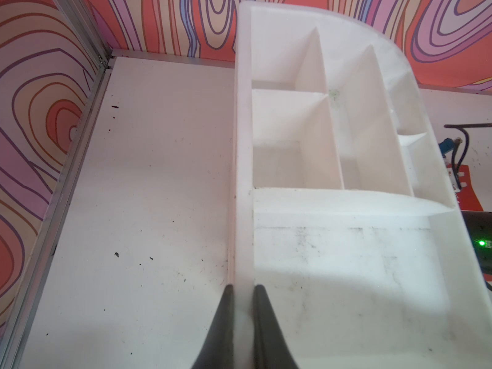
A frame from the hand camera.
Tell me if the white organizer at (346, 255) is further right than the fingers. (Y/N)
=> Y.
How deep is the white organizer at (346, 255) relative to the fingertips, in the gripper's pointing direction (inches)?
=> The axial distance from the jaws to the white organizer at (346, 255) is 2.0 in.
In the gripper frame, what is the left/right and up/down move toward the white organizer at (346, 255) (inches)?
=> The alignment correction needed for the white organizer at (346, 255) in the gripper frame is 3.0 in right and 1.1 in down.
